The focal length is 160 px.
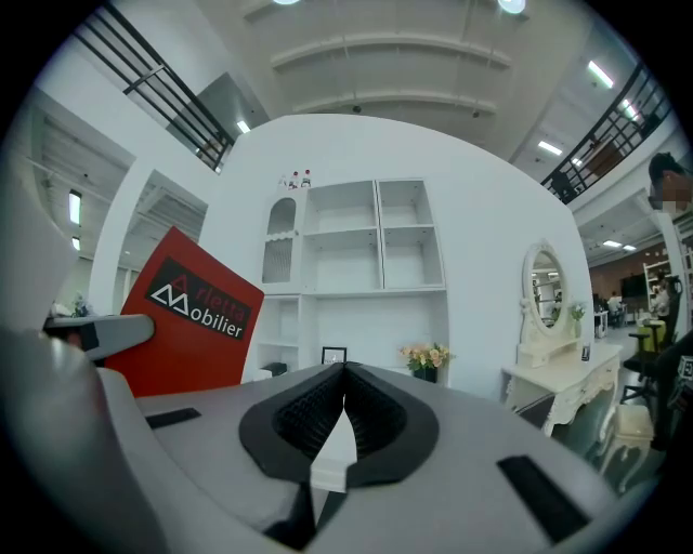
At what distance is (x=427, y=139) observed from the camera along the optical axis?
3.836 ft

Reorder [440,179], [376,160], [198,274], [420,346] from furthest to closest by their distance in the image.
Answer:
[376,160]
[440,179]
[420,346]
[198,274]

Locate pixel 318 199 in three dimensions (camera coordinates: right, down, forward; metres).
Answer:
(-0.182, -0.544, 1.018)

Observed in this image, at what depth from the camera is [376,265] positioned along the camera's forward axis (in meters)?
1.009

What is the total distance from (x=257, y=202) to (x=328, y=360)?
4.675ft

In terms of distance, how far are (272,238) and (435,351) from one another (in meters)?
1.012

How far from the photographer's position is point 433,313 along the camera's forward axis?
84.3 cm

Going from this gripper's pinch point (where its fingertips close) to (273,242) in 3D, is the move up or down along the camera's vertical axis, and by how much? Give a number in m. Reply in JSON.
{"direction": "up", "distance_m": 0.272}

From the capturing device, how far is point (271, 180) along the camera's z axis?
1.331 metres

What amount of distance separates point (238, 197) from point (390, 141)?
1.559m

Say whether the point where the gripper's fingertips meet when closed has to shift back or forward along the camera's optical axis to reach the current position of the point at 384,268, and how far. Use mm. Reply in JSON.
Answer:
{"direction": "forward", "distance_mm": 646}

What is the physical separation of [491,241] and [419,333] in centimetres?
82.2

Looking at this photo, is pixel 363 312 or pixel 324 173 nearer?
pixel 363 312

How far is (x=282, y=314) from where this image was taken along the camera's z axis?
104.0 centimetres

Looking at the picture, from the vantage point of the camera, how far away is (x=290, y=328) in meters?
1.014

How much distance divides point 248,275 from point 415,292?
45.41 inches

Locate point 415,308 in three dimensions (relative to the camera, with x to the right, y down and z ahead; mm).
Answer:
(407, 163, 921)

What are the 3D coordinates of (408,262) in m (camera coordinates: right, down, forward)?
(0.388, -0.118, 0.980)

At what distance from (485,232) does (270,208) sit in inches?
57.64

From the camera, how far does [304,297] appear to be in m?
0.832

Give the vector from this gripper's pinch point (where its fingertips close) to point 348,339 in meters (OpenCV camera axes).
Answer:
(0.018, 0.295, 0.851)

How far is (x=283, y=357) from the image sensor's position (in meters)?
0.970

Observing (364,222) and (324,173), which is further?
(324,173)

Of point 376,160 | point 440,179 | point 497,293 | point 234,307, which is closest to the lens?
point 234,307

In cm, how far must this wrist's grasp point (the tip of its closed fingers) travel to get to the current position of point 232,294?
18.6

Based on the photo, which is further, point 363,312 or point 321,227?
point 321,227

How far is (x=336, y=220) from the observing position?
1117 millimetres
